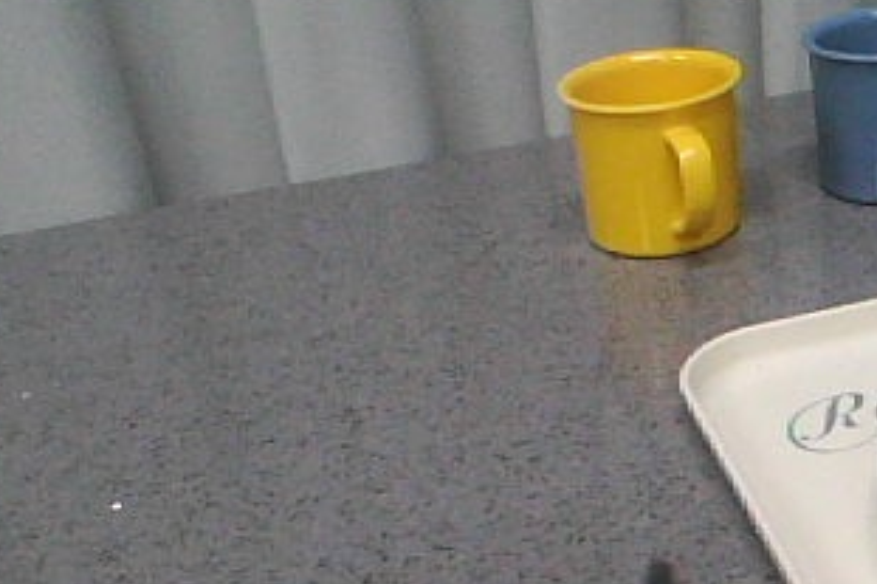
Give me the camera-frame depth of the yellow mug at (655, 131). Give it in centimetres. 55.8 centimetres.
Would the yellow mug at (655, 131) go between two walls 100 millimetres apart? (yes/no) Yes.
